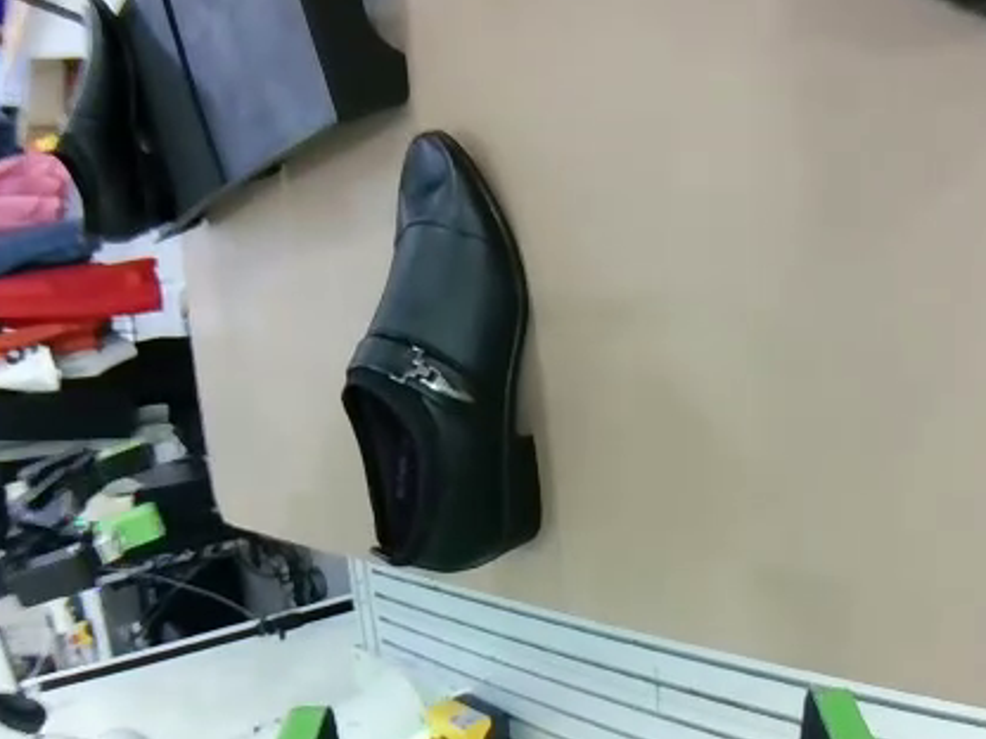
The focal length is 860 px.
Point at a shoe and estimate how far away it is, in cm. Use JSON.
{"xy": [453, 489], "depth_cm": 49.5}
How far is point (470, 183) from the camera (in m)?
0.501
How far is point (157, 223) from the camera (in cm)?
81.3
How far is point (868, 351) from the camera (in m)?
0.353
